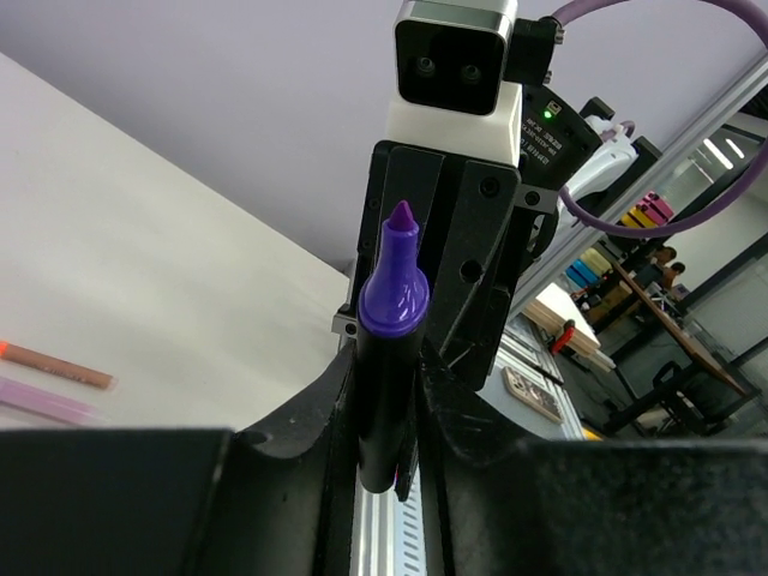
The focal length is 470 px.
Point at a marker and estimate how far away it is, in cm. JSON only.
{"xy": [393, 303], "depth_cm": 10.4}
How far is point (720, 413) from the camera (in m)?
3.645
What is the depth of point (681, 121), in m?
0.735
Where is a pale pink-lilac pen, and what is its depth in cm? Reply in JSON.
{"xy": [17, 395], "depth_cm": 32.5}
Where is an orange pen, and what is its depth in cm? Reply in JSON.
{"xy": [17, 354], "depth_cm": 35.3}
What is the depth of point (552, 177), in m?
0.253
